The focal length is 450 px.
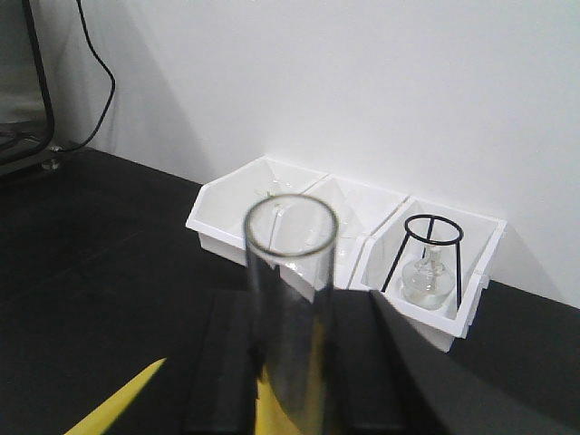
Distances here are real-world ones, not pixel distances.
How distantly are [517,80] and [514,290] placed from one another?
335mm

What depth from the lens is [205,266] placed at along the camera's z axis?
0.77 meters

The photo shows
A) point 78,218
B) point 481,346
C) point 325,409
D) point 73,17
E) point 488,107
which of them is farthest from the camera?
point 73,17

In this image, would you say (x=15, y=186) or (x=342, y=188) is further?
(x=15, y=186)

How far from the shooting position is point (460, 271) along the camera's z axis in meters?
0.64

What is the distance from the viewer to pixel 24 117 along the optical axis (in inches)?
40.38

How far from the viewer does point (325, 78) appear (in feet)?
2.58

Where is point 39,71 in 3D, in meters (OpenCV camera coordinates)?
(-0.561, -0.296, 1.014)

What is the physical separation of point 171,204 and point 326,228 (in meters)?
0.91

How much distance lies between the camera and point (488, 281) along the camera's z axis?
755mm

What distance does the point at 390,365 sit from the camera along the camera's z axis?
8.7 centimetres

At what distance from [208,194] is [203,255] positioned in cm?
10.9

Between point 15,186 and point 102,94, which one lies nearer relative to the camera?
point 15,186

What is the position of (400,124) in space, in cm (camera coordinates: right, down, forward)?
(18.2, -13.0, 74.5)

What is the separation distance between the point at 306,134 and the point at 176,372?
78.7 centimetres

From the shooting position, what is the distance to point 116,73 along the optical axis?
1.08 metres

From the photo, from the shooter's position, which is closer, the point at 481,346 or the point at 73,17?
the point at 481,346

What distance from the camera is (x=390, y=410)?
77 mm

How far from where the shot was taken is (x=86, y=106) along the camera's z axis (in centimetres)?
119.3

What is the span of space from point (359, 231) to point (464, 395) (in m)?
0.78

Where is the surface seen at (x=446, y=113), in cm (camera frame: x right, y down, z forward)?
(24.2, -13.8, 69.8)

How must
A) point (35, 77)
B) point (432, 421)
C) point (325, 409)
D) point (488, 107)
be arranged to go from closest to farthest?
point (432, 421), point (325, 409), point (488, 107), point (35, 77)

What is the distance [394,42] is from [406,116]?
0.12m
